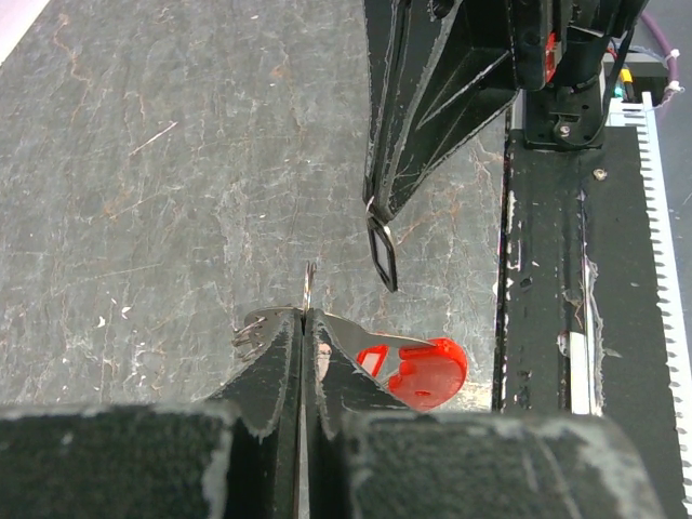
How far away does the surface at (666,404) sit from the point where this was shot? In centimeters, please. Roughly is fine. Approx. 34 cm
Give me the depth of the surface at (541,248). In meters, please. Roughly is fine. Approx. 0.41 m
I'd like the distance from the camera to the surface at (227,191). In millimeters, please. Approx. 482 mm
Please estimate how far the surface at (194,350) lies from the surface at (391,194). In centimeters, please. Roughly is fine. Approx. 28 cm
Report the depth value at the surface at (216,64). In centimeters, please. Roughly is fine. Approx. 59 cm
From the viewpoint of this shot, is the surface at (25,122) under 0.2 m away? No
